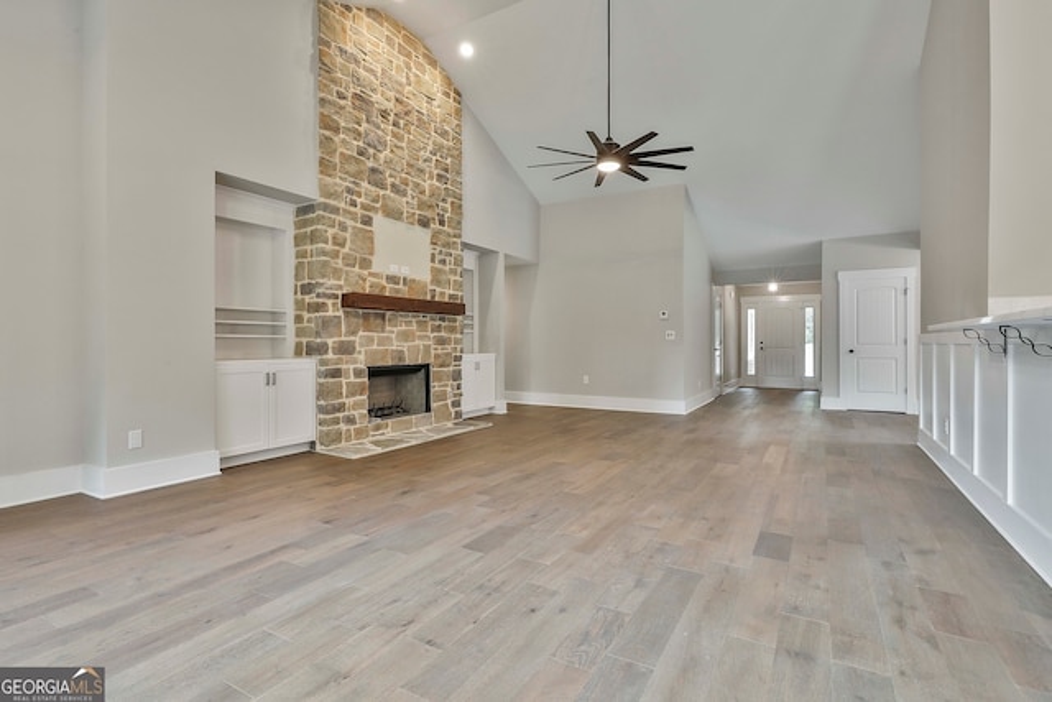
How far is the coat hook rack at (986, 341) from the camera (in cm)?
302.2
